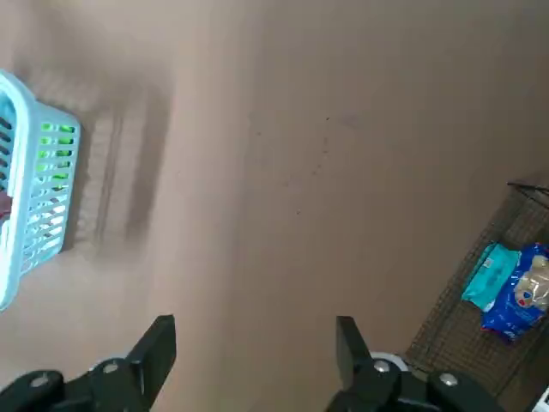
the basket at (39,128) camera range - 16 inches
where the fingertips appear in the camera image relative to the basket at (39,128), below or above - below
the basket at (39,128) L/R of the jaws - left
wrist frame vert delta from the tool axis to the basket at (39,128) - up: 5 inches
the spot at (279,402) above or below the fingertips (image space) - below
